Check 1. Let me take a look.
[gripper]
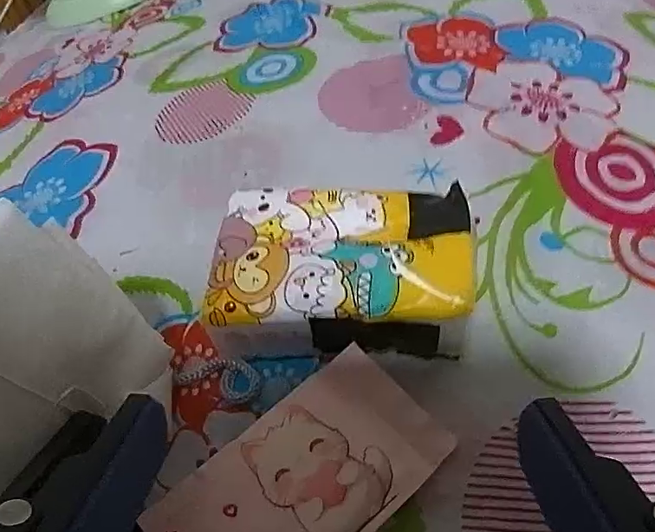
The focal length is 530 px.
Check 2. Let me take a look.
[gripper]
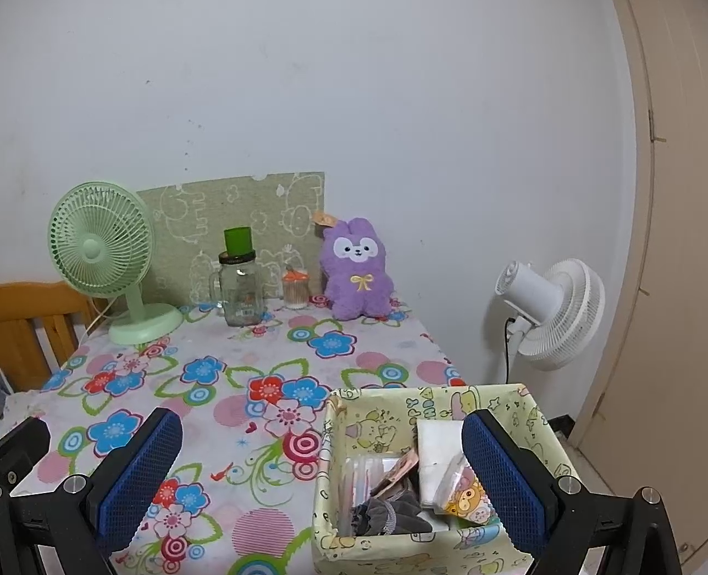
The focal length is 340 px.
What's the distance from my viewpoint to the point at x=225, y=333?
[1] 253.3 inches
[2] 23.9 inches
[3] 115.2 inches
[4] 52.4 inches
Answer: 2
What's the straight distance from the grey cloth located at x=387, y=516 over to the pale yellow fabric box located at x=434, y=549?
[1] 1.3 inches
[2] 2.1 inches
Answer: 2
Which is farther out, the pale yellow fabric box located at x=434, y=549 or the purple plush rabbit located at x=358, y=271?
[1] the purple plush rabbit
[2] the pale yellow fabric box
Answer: 1
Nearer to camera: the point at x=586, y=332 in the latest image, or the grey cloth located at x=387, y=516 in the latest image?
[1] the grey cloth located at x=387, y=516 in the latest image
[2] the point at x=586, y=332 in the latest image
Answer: 1
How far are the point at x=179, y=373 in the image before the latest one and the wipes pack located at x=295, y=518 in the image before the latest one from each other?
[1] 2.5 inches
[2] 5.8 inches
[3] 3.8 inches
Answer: 1
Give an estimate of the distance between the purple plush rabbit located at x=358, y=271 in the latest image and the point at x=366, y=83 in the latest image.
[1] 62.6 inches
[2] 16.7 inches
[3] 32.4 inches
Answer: 2
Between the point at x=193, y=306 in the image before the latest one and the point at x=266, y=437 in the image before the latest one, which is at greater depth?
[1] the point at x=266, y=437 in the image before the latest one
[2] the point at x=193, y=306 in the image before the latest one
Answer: 2
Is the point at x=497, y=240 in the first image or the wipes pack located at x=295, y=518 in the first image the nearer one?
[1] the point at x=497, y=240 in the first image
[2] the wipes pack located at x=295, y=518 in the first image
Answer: 2
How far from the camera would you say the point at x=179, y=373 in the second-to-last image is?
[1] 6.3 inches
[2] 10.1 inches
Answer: 1
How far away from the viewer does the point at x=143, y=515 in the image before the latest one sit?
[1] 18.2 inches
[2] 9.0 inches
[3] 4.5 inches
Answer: 3
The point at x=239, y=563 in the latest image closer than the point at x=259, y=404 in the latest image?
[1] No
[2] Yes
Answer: 2
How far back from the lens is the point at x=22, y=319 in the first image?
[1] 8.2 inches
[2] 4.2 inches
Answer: 2
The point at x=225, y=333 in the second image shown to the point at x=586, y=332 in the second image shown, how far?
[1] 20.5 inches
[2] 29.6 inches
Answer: 2
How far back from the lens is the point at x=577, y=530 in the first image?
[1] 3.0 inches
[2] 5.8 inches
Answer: 1
